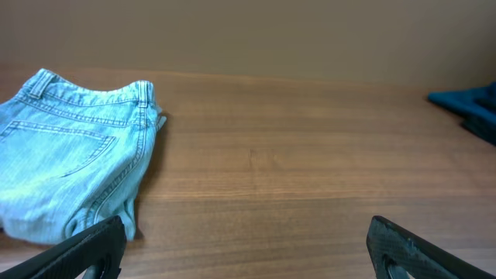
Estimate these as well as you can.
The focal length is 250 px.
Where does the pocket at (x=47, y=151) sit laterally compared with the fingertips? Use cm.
24.3 to the left
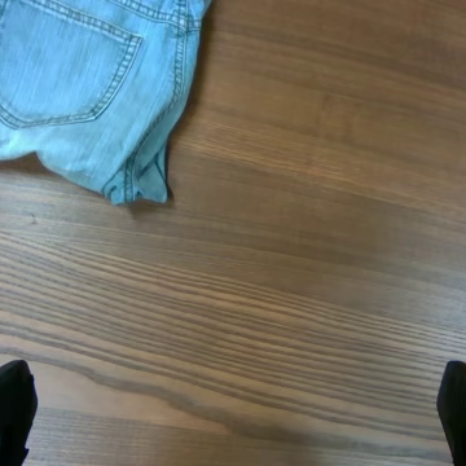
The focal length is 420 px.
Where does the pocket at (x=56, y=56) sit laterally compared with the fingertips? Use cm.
16.8 to the left
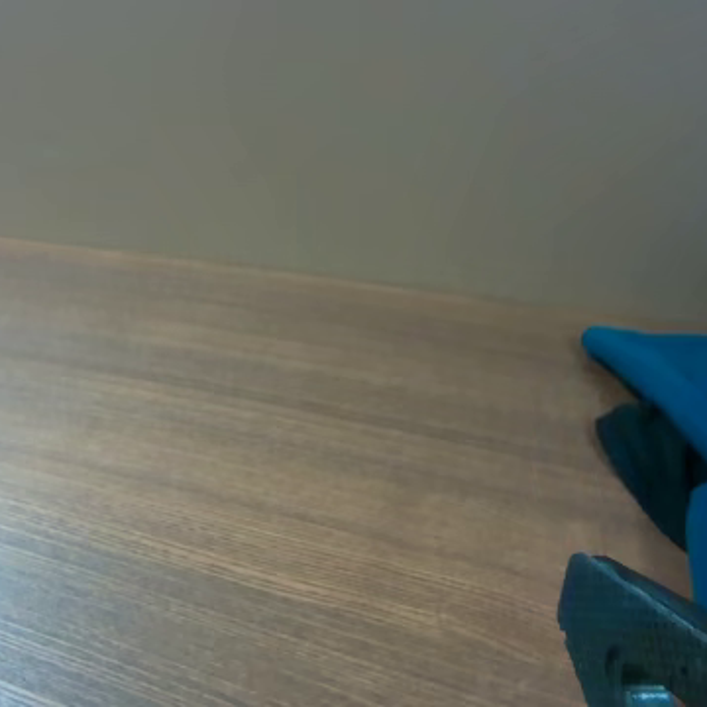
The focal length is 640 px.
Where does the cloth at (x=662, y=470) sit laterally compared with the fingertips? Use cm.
22.8 to the right
